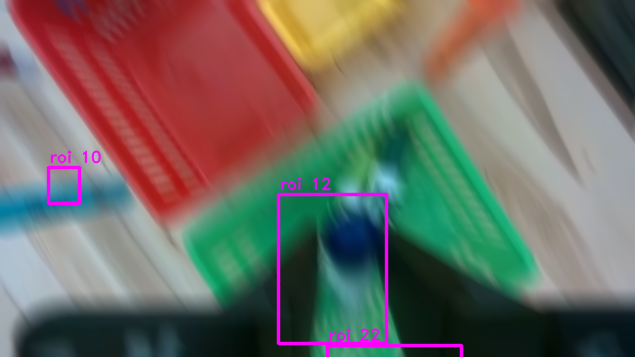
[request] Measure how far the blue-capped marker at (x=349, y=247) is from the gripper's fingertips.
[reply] roughly 1.8 centimeters
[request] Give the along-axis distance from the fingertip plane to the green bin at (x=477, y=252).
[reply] roughly 6.7 centimeters
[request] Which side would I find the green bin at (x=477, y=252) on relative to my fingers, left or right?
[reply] right
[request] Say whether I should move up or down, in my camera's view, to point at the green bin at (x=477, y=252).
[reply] down
